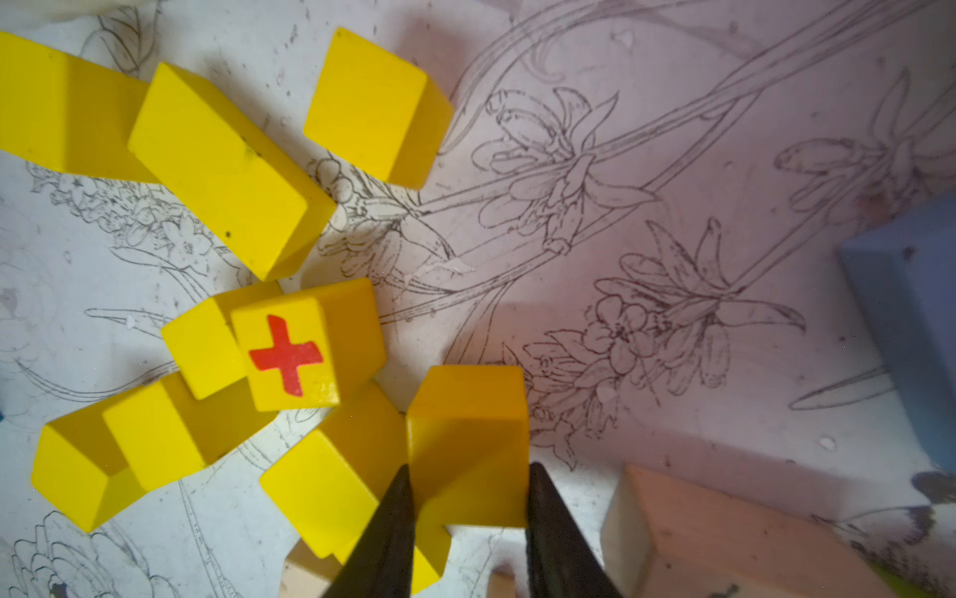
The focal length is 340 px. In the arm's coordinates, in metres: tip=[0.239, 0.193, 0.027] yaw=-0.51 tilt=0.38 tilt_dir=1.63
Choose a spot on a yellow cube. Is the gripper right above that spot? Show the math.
Yellow cube: at (465, 415)
Where the gripper would land: (471, 485)
Offset right in the image: about 0.000 m
Offset up in the image: about 0.024 m
Image right, in the arm's axes = (cos(yaw), sin(yaw)) = (cos(-0.51), sin(-0.51)) = (0.873, -0.488)
Image up, in the arm's axes = (-sin(yaw), cos(yaw)) = (0.488, 0.873)
Move = offset right * image right + offset up * image up = 0.000 * (0.873, -0.488) + 0.024 * (0.488, 0.873) = (0.012, 0.021) m
Goal = tip + move = (0.239, 0.193) + (0.012, 0.021) = (0.251, 0.214) m
Length of the move = sqrt(0.012^2 + 0.021^2) = 0.024 m
Lined up (within 0.02 m)? 0.024 >= 0.02, so no
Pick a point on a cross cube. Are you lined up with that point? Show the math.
Cross cube: at (289, 357)
Where the gripper would land: (471, 485)
Offset right in the image: about -0.049 m
Offset up in the image: about 0.034 m
Image right, in the arm's axes = (cos(yaw), sin(yaw)) = (cos(-0.51), sin(-0.51)) = (0.873, -0.488)
Image up, in the arm's axes = (-sin(yaw), cos(yaw)) = (0.488, 0.873)
Move = offset right * image right + offset up * image up = -0.049 * (0.873, -0.488) + 0.034 * (0.488, 0.873) = (-0.026, 0.054) m
Goal = tip + move = (0.239, 0.193) + (-0.026, 0.054) = (0.213, 0.247) m
Length of the move = sqrt((-0.026)^2 + 0.054^2) = 0.060 m
Lined up (within 0.02 m)? 0.060 >= 0.02, so no
